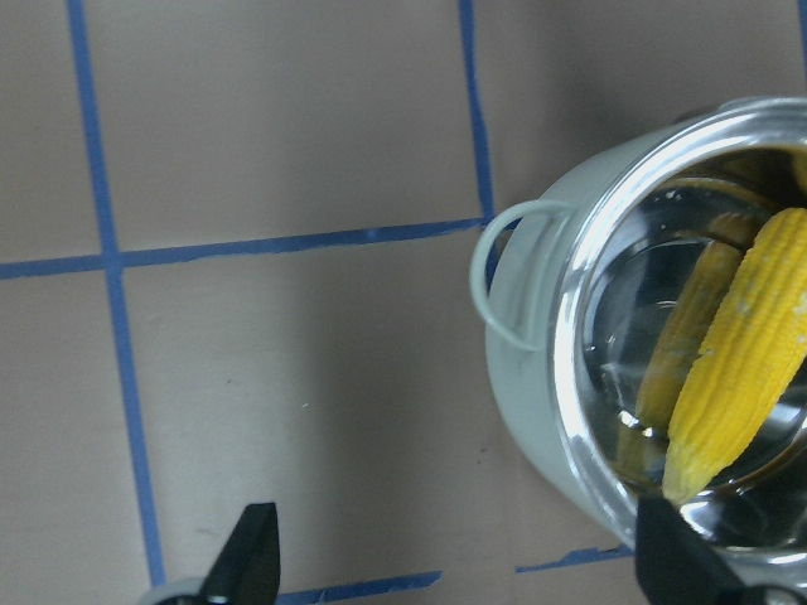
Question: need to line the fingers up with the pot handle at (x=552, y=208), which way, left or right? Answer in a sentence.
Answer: To reach the pot handle at (x=552, y=208), the hand has to go right.

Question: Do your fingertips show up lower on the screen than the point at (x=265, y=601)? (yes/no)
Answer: No.

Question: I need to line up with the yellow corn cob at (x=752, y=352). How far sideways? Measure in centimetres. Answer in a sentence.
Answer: Seen from the wrist camera, the yellow corn cob at (x=752, y=352) is offset from the fingertips by 17.4 cm to the right.

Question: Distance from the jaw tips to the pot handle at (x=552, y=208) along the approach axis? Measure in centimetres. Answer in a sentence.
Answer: Measured along the approach axis, the fingertips are short of the pot handle at (x=552, y=208) by 12.0 cm.

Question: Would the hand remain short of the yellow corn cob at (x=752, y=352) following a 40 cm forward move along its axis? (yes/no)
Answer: no

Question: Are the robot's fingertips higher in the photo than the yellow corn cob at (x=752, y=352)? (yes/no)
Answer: No.

